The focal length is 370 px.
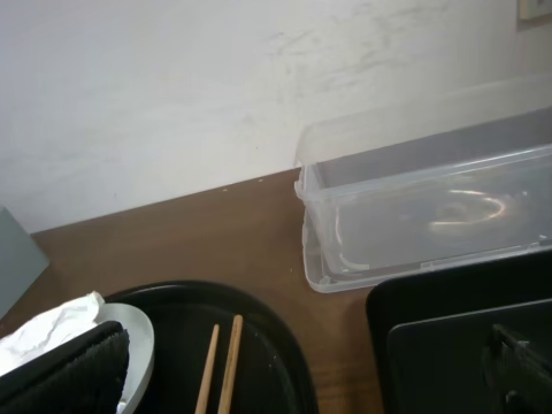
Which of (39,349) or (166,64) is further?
(166,64)

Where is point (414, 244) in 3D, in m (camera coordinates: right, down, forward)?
(0.126, 0.034, 0.331)

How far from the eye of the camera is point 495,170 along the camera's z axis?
271 mm

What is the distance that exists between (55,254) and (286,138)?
405 millimetres

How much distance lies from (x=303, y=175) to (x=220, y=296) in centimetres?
14.3

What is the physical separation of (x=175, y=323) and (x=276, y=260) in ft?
0.40

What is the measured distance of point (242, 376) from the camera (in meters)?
0.29

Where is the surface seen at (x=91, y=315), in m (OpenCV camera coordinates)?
(-0.156, 0.093, 0.328)

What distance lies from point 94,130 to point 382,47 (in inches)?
18.17

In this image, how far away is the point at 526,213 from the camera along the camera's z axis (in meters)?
0.30

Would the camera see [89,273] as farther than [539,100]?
Yes

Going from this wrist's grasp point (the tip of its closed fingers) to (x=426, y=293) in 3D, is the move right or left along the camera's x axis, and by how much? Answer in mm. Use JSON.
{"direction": "right", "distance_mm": 107}

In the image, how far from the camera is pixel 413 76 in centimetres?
54.9

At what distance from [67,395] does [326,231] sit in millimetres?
269

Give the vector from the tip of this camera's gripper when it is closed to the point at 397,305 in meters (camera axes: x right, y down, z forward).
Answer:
(0.086, 0.041, 0.184)

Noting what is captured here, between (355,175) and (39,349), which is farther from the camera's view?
(355,175)

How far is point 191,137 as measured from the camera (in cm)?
60.9

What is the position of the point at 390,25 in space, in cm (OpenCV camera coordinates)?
(16.3, -25.7, 51.6)

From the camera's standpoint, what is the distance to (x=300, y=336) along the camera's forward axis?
12.44 inches

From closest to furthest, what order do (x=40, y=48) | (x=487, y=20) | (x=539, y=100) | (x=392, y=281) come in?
(x=392, y=281) < (x=539, y=100) < (x=487, y=20) < (x=40, y=48)

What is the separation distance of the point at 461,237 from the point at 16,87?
0.65 m

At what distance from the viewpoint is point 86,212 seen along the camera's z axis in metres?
0.69

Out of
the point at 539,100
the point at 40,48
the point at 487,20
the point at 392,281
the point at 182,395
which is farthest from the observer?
the point at 40,48

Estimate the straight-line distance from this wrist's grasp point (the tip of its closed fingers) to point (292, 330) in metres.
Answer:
0.24

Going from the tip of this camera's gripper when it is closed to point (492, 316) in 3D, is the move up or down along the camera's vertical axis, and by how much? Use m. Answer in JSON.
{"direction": "down", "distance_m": 0.049}

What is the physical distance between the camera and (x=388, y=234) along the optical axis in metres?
0.33

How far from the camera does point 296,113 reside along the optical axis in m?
0.58
